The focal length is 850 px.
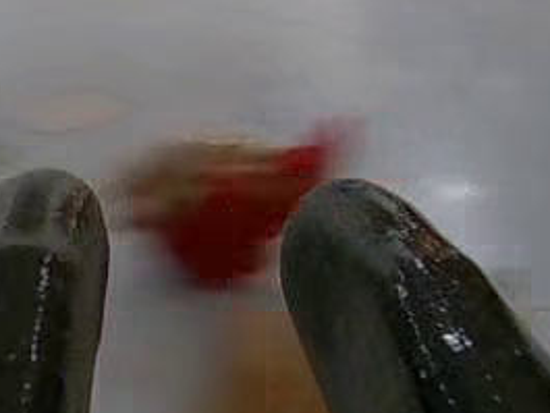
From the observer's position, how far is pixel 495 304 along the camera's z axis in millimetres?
76

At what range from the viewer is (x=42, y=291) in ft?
0.232

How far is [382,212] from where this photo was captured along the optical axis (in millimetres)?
92

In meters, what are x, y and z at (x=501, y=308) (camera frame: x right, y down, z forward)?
(0.019, 0.008, 0.076)

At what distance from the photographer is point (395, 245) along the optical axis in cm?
8.4

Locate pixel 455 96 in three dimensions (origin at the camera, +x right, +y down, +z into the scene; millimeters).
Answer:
(87, -55, 427)

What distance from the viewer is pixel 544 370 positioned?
0.071 m

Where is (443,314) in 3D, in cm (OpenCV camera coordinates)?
(1.4, 0.9, 7.4)

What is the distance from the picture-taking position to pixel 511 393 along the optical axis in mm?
68

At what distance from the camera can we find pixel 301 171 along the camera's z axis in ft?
0.948

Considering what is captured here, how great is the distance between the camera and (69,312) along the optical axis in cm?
7.1

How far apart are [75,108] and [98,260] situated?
1.172 feet

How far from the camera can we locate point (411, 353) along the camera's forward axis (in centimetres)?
7.2
